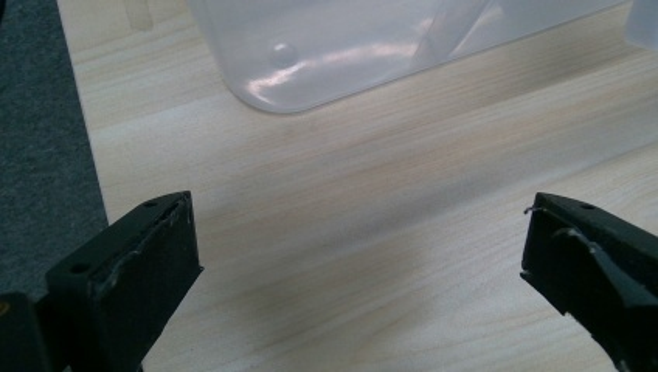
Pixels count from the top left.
From this vantage point, how far off is the point at (242, 343)?
A: 1.5 centimeters
B: 12.6 centimeters
C: 3.1 centimeters
D: 6.2 centimeters
=> B: 12.6 centimeters
Report the depth value at the point at (163, 104).
A: 8.3 centimeters
B: 14.2 centimeters
=> B: 14.2 centimeters
Compute the depth of the point at (399, 306) in camera coordinates.
A: 7.6 centimeters
B: 13.2 centimeters
=> B: 13.2 centimeters
Find the depth of the point at (595, 203).
A: 23.8 centimeters
B: 14.5 centimeters
C: 39.1 centimeters
D: 64.1 centimeters
=> B: 14.5 centimeters
Judging from the image, how far is the point at (595, 203) from the point at (399, 306)?
A: 2.3 centimeters
B: 20.3 centimeters
C: 9.8 centimeters
D: 4.7 centimeters
=> C: 9.8 centimeters
Say the depth of the point at (481, 329).
A: 13.2 centimeters
B: 19.8 centimeters
=> A: 13.2 centimeters
From where this photo was taken, how far away is the point at (278, 19)?
A: 3.7 centimeters
B: 6.0 centimeters
C: 15.3 centimeters
D: 9.6 centimeters
=> C: 15.3 centimeters
What's the distance from my viewpoint to the point at (340, 254)?
A: 13.5 centimeters
B: 26.8 centimeters
=> A: 13.5 centimeters
